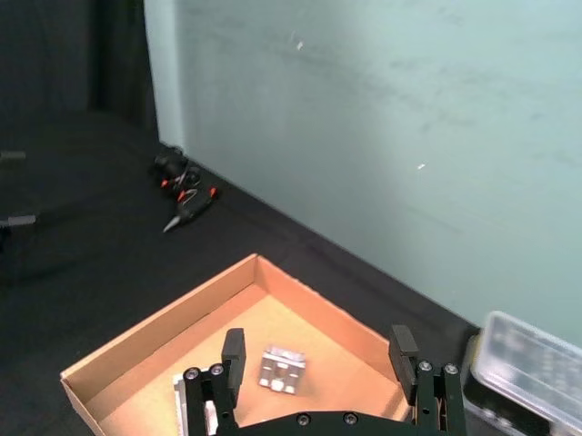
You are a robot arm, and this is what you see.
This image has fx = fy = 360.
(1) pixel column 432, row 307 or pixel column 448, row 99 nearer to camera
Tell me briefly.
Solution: Pixel column 432, row 307.
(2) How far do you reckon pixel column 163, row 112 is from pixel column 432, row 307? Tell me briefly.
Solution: Somewhere around 93.0 cm.
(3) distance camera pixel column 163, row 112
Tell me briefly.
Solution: 104.8 cm or so.
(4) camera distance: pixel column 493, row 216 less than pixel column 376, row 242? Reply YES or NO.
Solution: YES
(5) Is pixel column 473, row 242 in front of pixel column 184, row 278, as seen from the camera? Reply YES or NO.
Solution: NO
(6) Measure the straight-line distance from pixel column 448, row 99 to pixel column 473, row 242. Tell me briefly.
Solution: 25.4 cm
